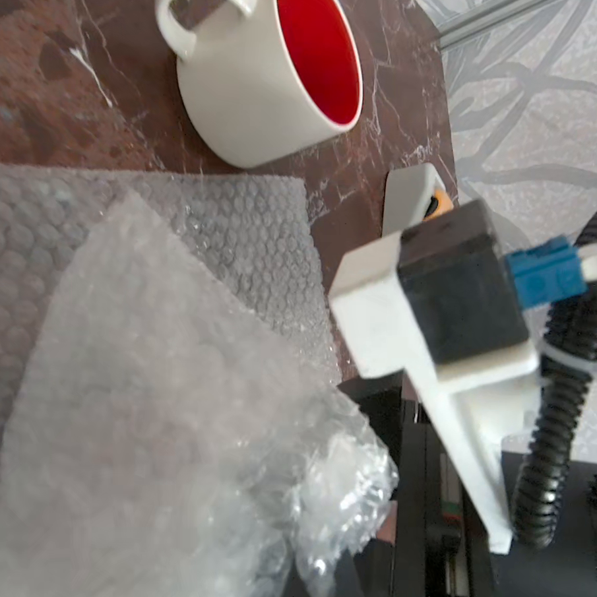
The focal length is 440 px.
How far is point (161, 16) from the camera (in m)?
0.222
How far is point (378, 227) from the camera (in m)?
0.466
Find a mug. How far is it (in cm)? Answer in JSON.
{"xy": [268, 59], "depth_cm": 22.0}
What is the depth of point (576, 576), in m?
0.136
